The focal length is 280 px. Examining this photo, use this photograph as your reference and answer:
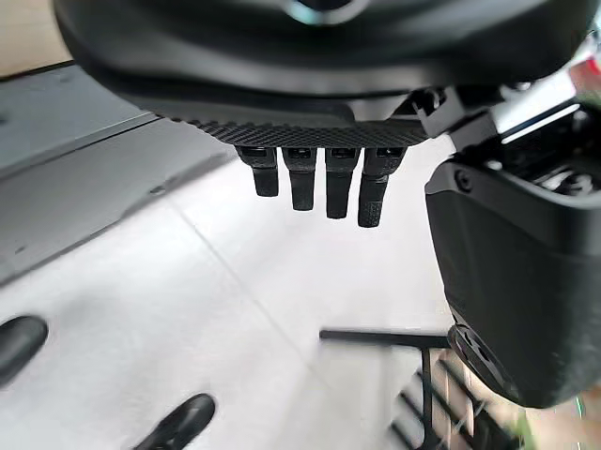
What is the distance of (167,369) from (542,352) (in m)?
0.597

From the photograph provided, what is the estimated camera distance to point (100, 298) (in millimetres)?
486

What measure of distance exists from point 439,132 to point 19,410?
637mm

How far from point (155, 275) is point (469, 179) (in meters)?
0.593

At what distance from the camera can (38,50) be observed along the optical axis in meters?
0.164

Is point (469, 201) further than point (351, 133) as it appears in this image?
No

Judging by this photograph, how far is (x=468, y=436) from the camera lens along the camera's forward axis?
42.3cm

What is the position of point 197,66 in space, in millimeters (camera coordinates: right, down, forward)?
(-20, -29, 48)

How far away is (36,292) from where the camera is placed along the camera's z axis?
0.441m

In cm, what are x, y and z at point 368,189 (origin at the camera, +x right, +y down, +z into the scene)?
(3.2, -2.6, 16.4)

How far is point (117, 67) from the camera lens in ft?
0.160

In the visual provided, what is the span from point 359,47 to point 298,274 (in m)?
0.709

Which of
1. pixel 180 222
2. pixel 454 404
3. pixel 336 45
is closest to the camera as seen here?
pixel 336 45

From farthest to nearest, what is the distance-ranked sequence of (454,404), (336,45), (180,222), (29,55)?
1. (180,222)
2. (454,404)
3. (29,55)
4. (336,45)

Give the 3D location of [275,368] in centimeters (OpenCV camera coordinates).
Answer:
(-8.7, 30.4, 64.0)

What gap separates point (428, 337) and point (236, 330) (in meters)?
0.389

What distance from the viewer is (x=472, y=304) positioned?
0.078 metres

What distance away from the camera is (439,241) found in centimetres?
7.9

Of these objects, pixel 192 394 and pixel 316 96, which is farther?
pixel 192 394

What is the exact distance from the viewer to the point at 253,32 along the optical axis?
0.142 feet

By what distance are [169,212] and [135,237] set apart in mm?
81

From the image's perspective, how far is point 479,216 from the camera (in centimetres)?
6.2
